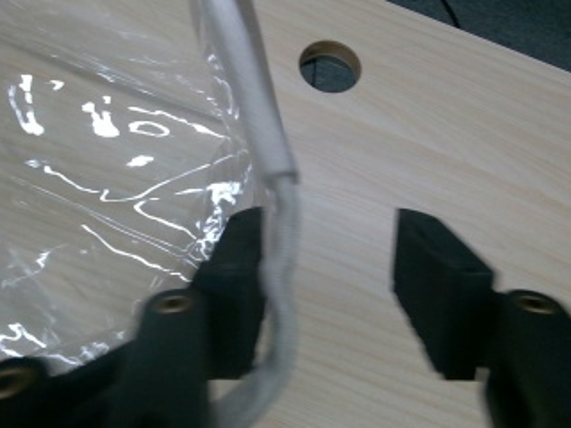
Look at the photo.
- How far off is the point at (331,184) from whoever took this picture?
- 10.8 in.
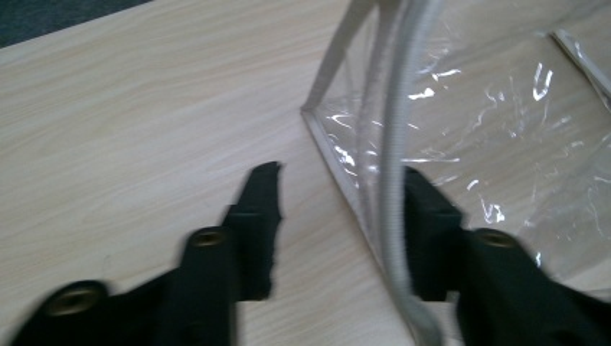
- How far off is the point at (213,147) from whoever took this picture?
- 10.1 in.
